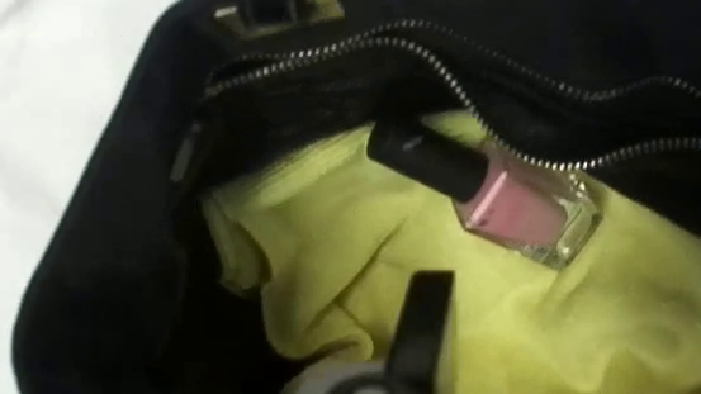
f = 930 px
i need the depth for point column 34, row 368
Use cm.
22.9 centimetres

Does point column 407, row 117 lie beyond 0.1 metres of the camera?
Yes

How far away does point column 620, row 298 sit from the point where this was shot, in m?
0.332 metres

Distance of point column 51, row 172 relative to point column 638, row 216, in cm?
26.0 centimetres

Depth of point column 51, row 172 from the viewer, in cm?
43.9 centimetres

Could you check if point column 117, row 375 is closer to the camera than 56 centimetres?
Yes

